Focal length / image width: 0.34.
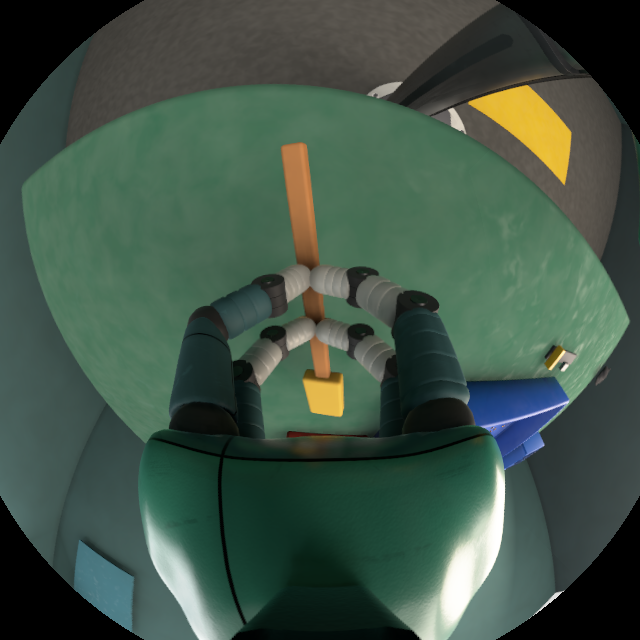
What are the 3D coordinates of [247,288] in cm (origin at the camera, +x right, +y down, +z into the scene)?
(-3.2, -1.4, 9.3)

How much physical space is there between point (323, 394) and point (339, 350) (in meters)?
0.072

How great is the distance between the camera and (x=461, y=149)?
0.120 meters

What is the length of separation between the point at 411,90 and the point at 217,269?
571mm

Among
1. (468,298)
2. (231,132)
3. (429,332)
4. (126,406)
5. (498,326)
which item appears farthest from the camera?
(126,406)

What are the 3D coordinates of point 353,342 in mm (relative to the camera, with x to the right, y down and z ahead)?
(19, 13, 122)

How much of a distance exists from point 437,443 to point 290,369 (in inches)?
9.80

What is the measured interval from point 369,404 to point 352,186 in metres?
0.296

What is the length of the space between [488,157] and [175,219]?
0.971 ft

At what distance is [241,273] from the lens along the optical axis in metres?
0.194

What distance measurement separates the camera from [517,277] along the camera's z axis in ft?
0.616

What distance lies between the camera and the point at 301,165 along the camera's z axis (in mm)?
88

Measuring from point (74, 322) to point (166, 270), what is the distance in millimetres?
317

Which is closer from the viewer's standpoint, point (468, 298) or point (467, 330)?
point (468, 298)

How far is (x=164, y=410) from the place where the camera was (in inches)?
14.50

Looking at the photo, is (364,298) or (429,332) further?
(364,298)

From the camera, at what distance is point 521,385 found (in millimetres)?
293

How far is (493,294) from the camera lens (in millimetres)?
203

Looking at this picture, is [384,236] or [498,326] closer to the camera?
[384,236]

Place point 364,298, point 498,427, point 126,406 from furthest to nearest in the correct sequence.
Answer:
point 498,427 → point 126,406 → point 364,298

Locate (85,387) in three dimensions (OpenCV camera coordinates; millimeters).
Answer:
(-1860, 535, 963)

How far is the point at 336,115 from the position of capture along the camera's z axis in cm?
11.5

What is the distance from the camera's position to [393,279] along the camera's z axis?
198 millimetres
